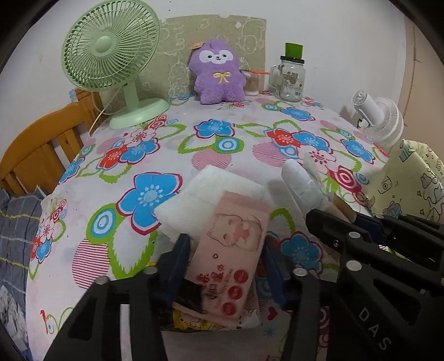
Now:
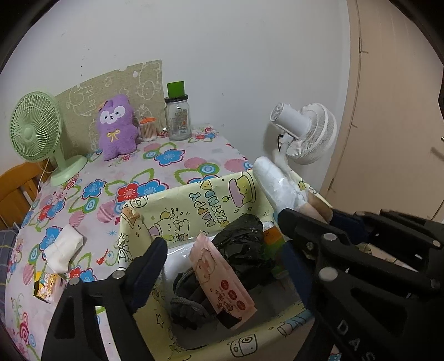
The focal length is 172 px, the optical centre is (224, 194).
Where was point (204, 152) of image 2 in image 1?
[328, 118]
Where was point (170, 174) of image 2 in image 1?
[317, 129]
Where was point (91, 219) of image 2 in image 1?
[249, 162]
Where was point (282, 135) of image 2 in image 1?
[361, 120]
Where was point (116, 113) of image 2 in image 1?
[224, 55]
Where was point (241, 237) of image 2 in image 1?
moved
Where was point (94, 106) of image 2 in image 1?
[183, 45]
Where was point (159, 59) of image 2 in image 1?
[264, 18]
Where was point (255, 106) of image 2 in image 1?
[337, 88]
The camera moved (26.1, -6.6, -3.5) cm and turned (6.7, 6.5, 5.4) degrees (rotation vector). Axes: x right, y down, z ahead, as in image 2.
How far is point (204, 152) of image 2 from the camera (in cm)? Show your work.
In image 1: (328, 118)
Lens distortion: too large to triangulate
Depth ≈ 43.8 cm
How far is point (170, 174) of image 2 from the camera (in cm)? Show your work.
In image 1: (317, 129)
Lens distortion: too large to triangulate
Depth ≈ 36.3 cm
